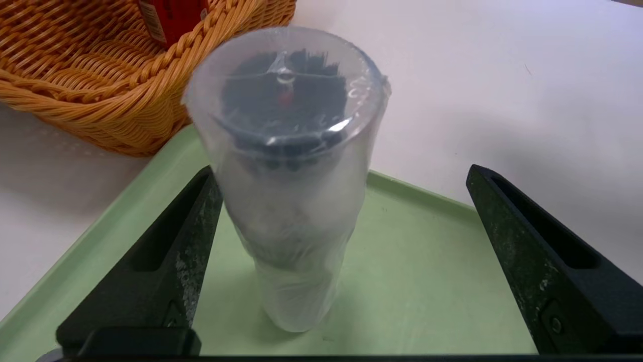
(1) Find the distance between pixel [80, 191] and pixel [171, 51].
A. 183 millimetres
B. 125 millimetres
Solution: B
(2) Where along the depth axis is pixel [418, 191], counting from the camera?
A. 223 millimetres
B. 346 millimetres
Solution: A
(3) Depth-wise, pixel [171, 51] or pixel [615, 207]: which comes first?
A. pixel [171, 51]
B. pixel [615, 207]
Solution: A
(4) i need the depth for pixel [80, 191]
A. 223 millimetres
B. 116 millimetres
Solution: A
(5) Say how far pixel [521, 137] is from pixel [418, 191].
A. 241 millimetres
B. 487 millimetres
C. 119 millimetres
Solution: C
(6) Is the camera closer to pixel [564, 269] than to pixel [625, 153]?
A. Yes
B. No
Solution: A
(7) Depth reading at pixel [521, 137]?
A. 269 millimetres
B. 431 millimetres
Solution: A
(8) Not the pixel distance, the real one: how far is pixel [615, 207] from pixel [625, 153]?
A. 13 millimetres
B. 22 millimetres
C. 63 millimetres
D. 38 millimetres
Solution: C
